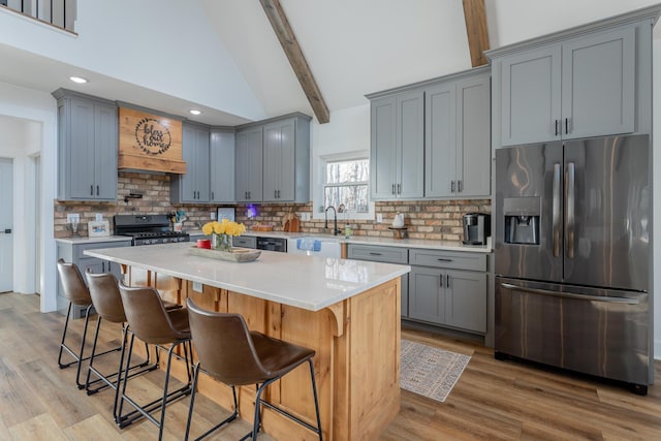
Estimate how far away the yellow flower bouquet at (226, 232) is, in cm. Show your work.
Endpoints: (202, 230), (246, 230)
Real size ~ 31.4 cm
Apparent size = 246 - 202 = 44 px
Focal length ~ 340 px
Distance = focal length * real size / apparent size = 340 * 31.4 / 44 = 242.6 cm
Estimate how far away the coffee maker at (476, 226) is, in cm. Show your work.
Endpoints: (476, 212), (476, 244)
Real size ~ 33.2 cm
Apparent size = 244 - 212 = 32 px
Distance = focal length * real size / apparent size = 340 * 33.2 / 32 = 352.8 cm
